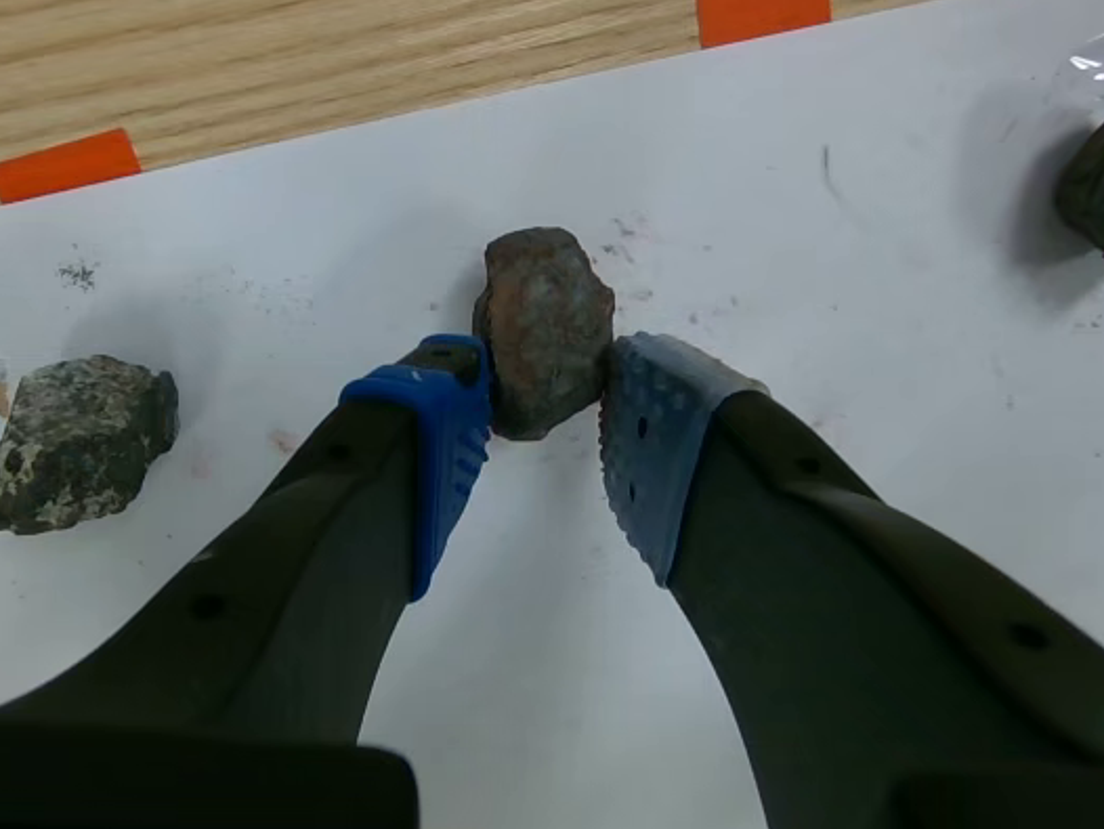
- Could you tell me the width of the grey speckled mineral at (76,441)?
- Around 1.9 centimetres.
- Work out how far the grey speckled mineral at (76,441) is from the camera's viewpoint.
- Around 10.2 centimetres.
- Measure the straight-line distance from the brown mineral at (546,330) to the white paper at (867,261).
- Around 5.3 centimetres.
